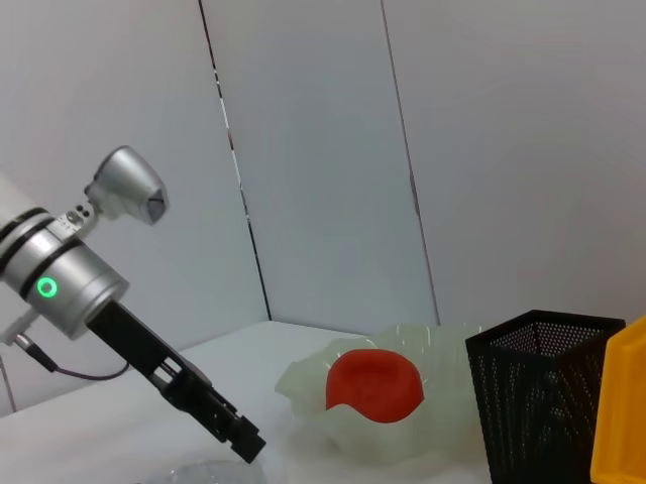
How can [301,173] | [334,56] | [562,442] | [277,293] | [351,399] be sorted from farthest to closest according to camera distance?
[277,293], [301,173], [334,56], [351,399], [562,442]

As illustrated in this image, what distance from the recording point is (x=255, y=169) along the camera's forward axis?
3.150ft

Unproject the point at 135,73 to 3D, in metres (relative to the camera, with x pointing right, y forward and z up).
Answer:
(-0.287, 0.912, 0.252)

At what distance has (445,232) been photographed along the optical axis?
2.244ft

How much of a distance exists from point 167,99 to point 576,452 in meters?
0.780

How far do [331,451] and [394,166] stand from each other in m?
0.340

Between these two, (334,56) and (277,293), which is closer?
(334,56)

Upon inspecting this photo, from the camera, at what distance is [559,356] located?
0.352 meters

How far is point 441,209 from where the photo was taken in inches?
26.75

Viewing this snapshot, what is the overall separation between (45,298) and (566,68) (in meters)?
0.455

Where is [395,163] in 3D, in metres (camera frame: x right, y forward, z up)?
(0.077, 0.718, 0.094)

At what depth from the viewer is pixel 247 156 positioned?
96.9 cm

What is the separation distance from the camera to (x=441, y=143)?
657 mm

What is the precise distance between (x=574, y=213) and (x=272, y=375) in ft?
1.323

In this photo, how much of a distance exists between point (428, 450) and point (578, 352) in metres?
0.179

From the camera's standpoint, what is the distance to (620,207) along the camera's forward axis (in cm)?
52.3

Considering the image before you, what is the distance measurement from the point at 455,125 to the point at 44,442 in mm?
563

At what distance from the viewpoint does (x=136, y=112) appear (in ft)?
2.997

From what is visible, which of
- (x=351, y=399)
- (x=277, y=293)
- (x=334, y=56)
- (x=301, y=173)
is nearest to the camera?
(x=351, y=399)

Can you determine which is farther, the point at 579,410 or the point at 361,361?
the point at 361,361

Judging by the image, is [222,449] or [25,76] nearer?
[222,449]

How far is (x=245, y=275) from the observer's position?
102.0 cm

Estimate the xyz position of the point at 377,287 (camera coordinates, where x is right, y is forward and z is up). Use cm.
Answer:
(6.2, 80.2, -5.9)
